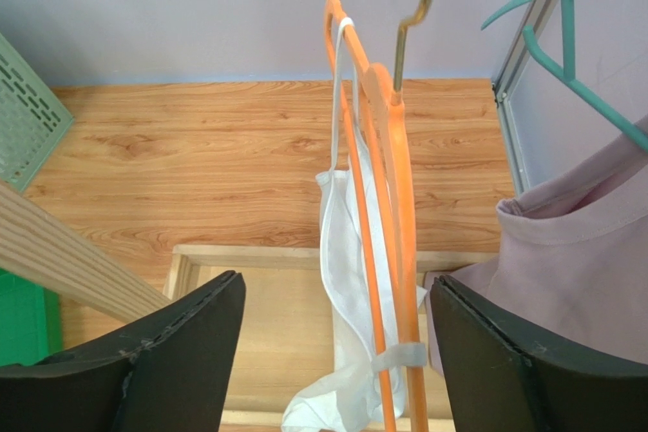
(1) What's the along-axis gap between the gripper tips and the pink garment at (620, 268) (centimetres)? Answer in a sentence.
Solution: The approach depth from the fingertips to the pink garment is about 7.7cm.
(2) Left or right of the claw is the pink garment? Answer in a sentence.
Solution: In this image, the pink garment sits on the gripper's right.
